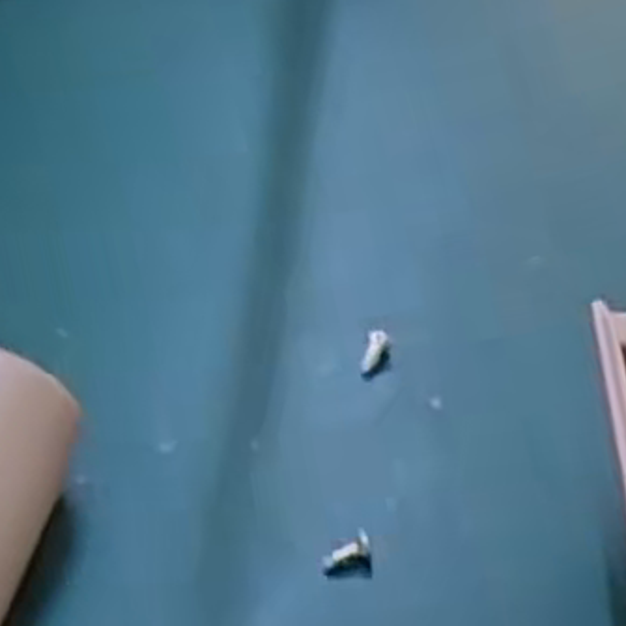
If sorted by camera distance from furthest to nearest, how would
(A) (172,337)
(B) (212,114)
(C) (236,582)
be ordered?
1. (B) (212,114)
2. (A) (172,337)
3. (C) (236,582)

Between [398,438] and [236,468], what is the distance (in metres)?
0.022

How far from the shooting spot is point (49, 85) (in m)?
0.245

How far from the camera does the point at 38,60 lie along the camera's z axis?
10.00 inches

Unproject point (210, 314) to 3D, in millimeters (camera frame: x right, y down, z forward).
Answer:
(-15, 0, 202)

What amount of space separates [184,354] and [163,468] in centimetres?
2.3

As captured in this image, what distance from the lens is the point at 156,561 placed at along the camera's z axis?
0.546ft

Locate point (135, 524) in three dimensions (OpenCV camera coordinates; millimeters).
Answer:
(-22, 26, 171)

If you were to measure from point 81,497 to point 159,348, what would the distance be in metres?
0.032

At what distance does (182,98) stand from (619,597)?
0.408 feet

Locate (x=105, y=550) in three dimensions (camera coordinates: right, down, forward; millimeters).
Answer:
(-25, 29, 167)

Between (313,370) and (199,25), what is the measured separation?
9.8cm

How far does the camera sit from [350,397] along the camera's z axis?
0.619ft

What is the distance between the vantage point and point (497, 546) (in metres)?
0.168

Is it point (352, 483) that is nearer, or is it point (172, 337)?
point (352, 483)

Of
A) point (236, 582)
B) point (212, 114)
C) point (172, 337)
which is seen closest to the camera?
point (236, 582)

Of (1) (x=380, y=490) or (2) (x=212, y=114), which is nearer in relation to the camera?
(1) (x=380, y=490)

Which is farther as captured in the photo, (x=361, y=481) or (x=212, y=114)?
(x=212, y=114)

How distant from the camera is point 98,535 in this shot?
16.9cm

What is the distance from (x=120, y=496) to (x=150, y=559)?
0.011 m

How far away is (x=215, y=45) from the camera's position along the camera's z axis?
25.9 cm

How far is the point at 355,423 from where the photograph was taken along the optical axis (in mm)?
185

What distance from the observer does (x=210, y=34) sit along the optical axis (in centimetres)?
26.1
